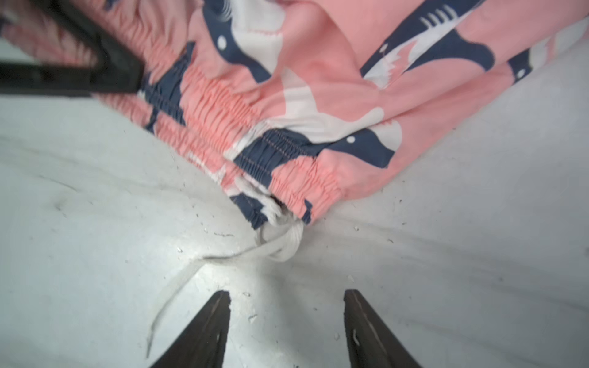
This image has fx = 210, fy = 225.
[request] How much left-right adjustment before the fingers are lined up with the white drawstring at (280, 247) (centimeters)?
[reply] Laterally, the white drawstring at (280, 247) lies away from the gripper tips by 0.7 centimetres to the left.
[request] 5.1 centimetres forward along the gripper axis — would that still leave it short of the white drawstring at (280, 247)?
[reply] No
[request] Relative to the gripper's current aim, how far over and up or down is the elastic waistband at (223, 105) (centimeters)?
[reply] In the plane perpendicular to the gripper's axis, the tool must move to align with the elastic waistband at (223, 105) by 3.7 centimetres to the left and 7.3 centimetres up.
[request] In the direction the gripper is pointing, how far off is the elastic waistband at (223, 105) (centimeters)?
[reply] The fingertips would come level with the elastic waistband at (223, 105) after a forward move of 5.4 centimetres.
